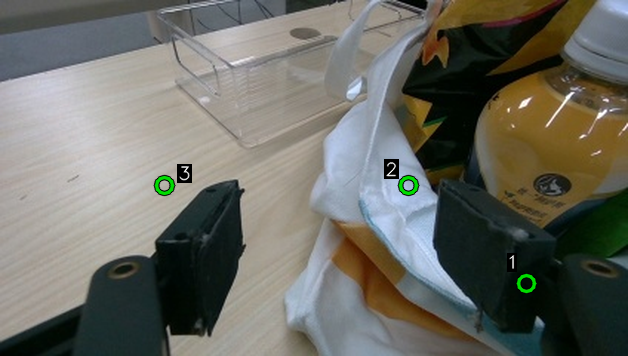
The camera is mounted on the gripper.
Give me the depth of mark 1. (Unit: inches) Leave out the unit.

2.6

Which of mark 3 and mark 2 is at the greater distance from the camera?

mark 3

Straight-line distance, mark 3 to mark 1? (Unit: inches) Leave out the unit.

9.9

